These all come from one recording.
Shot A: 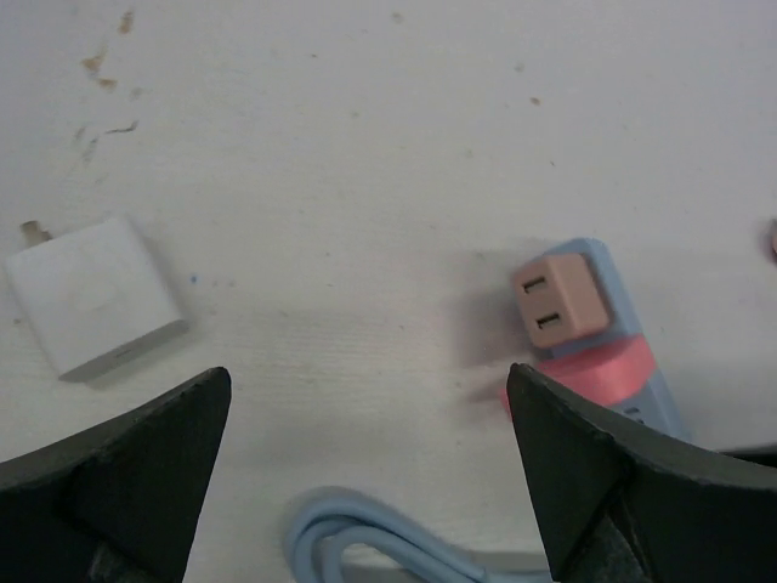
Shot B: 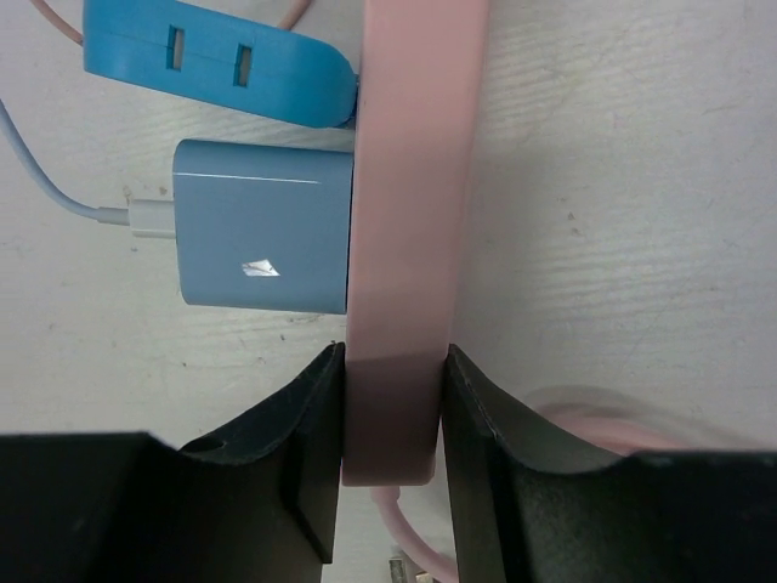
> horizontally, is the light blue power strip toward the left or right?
left
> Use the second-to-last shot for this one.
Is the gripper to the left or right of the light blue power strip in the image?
left
